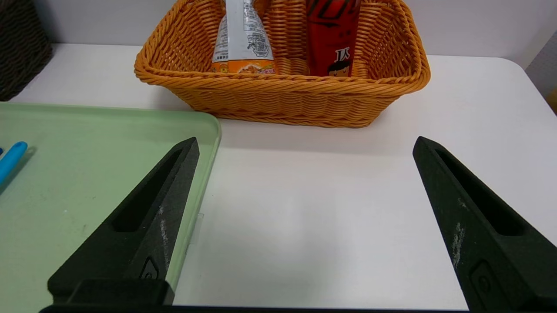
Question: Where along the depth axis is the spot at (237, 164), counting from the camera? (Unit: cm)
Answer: 31.3 cm

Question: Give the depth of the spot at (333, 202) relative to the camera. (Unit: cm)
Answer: 28.2 cm

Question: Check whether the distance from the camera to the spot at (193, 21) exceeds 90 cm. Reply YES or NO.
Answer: NO

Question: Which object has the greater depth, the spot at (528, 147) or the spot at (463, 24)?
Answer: the spot at (463, 24)

